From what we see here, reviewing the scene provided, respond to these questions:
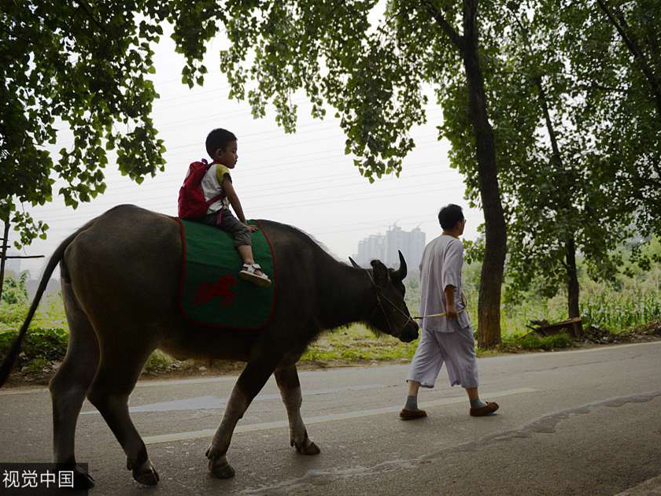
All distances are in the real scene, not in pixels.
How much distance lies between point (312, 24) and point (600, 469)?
1036cm

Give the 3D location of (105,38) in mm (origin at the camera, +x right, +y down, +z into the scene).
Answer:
(-3302, -3070, 8003)

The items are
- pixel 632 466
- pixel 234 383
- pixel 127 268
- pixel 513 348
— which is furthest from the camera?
pixel 513 348

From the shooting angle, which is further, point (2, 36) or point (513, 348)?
point (513, 348)

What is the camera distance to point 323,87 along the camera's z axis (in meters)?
14.1

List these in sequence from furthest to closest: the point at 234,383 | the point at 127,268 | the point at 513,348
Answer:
1. the point at 513,348
2. the point at 234,383
3. the point at 127,268

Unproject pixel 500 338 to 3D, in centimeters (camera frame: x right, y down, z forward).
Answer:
(411, 217, 1333)

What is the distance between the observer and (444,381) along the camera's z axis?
26.7 feet

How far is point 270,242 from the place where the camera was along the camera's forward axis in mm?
4146

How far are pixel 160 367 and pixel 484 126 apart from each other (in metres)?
9.70

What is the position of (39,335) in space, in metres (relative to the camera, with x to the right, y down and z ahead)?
(-4.31, 1.30, 8.08)

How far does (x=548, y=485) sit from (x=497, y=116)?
43.3ft

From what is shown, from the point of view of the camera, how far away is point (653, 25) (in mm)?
17760

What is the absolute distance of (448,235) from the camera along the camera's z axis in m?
6.03

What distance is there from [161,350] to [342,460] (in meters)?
1.62

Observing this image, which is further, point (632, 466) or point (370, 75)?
point (370, 75)

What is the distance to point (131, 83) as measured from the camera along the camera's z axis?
28.6 ft

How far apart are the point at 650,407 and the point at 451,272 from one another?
2876 millimetres

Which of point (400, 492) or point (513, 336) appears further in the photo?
point (513, 336)

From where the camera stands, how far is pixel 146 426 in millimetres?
5028

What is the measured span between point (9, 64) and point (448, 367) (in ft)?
22.4

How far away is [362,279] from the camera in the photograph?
477cm

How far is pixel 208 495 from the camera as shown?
344 centimetres
